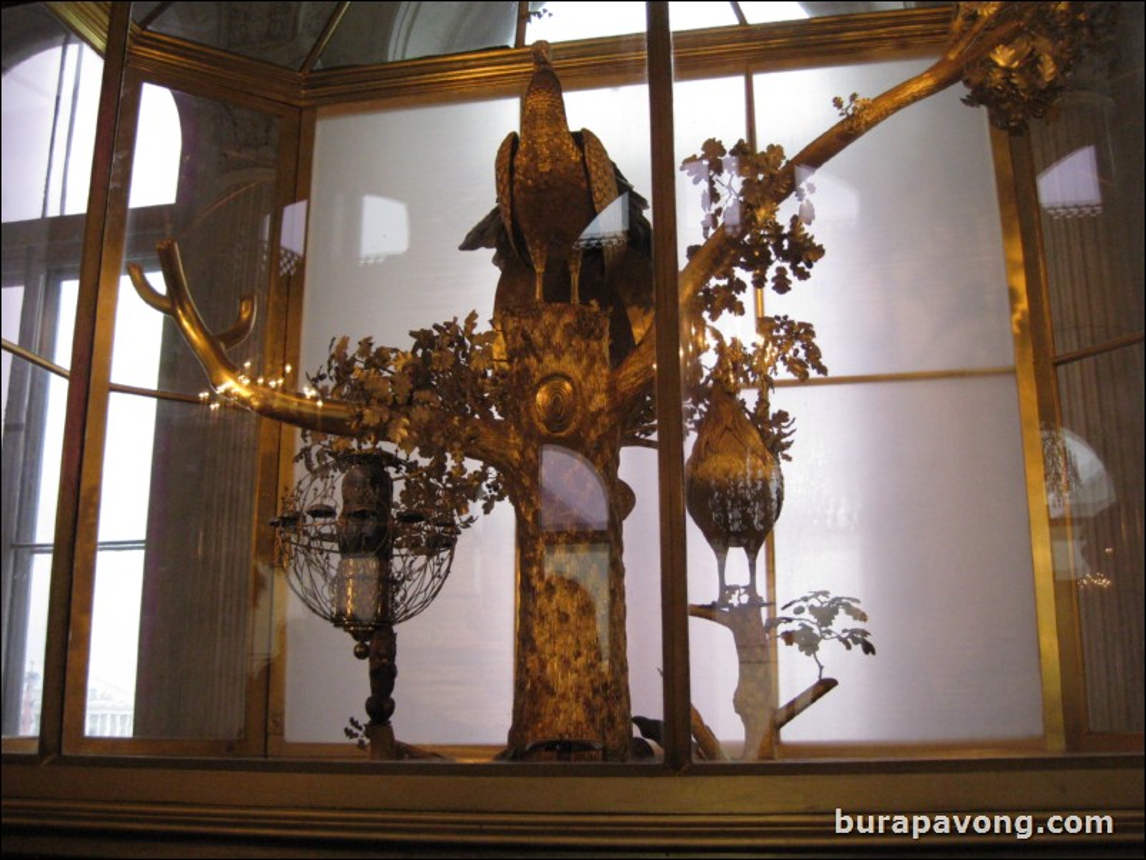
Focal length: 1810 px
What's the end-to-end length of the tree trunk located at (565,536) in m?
about 1.20 m
